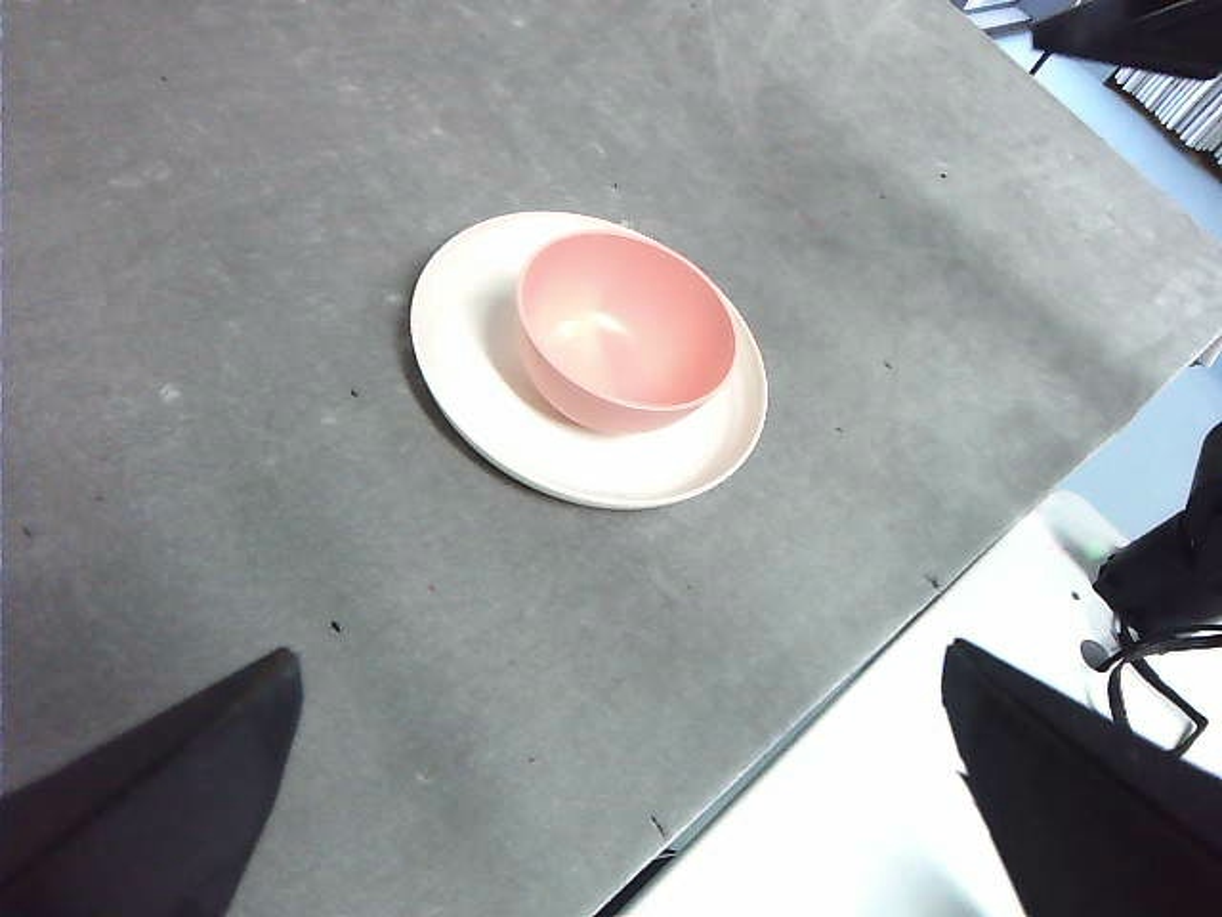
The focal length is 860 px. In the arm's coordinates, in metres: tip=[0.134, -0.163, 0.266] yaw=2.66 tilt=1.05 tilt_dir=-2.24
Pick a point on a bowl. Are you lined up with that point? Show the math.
Bowl: at (625, 325)
Going straight down, the gripper lands: below the image
Gap right in the image ≈ 0.072 m
Gap up in the image ≈ 0.322 m
Image right, in the arm's axes = (cos(yaw), sin(yaw)) = (cos(2.66), sin(2.66)) = (-0.886, 0.463)
Image up, in the arm's axes = (-sin(yaw), cos(yaw)) = (-0.463, -0.886)
Move = gap right * image right + gap up * image up = 0.072 * (-0.886, 0.463) + 0.322 * (-0.463, -0.886) = (-0.213, -0.252) m
New position = tip + move = (0.134, -0.163) + (-0.213, -0.252) = (-0.079, -0.415) m
Length of the move = sqrt((-0.213)^2 + (-0.252)^2) = 0.330 m
Lined up (within 0.02 m)? 0.330 >= 0.02, so no
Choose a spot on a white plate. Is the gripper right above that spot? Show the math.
White plate: at (464, 314)
Going straight down, the gripper lands: below the image
Gap right in the image ≈ -0.020 m
Gap up in the image ≈ 0.300 m
Image right, in the arm's axes = (cos(yaw), sin(yaw)) = (cos(2.66), sin(2.66)) = (-0.886, 0.463)
Image up, in the arm's axes = (-sin(yaw), cos(yaw)) = (-0.463, -0.886)
Move = gap right * image right + gap up * image up = -0.020 * (-0.886, 0.463) + 0.300 * (-0.463, -0.886) = (-0.121, -0.275) m
New position = tip + move = (0.134, -0.163) + (-0.121, -0.275) = (0.013, -0.438) m
Length of the move = sqrt((-0.121)^2 + (-0.275)^2) = 0.300 m
Lined up (within 0.02 m)? 0.300 >= 0.02, so no
